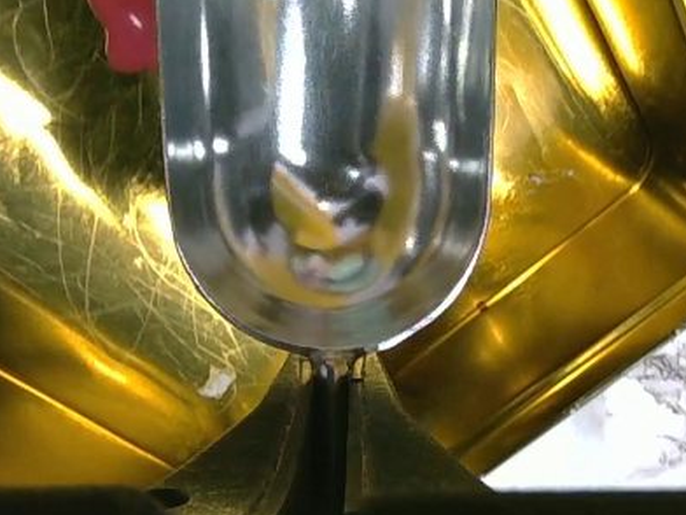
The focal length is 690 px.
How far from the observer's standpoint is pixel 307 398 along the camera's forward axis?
11.0cm

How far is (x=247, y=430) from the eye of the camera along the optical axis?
98mm

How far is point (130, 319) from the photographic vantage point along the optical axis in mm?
179

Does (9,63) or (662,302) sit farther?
(662,302)

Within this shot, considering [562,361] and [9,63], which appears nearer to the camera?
[9,63]

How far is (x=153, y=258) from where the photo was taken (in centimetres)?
17.2

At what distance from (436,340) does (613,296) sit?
2.04 inches

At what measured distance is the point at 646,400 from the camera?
0.860 ft

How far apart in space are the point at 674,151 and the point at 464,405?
0.288 ft

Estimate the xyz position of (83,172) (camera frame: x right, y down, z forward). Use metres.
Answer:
(-0.058, -0.019, 0.156)

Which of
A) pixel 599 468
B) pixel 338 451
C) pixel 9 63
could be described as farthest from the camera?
pixel 599 468

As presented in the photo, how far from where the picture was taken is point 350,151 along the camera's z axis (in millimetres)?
120

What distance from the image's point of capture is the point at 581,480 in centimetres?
27.9

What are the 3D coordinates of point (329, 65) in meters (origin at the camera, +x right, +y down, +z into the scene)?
(-0.002, -0.032, 0.116)

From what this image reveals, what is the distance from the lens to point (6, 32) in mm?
138

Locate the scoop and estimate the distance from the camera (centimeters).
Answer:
(326, 116), 11.9 centimeters

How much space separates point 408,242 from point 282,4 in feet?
0.149
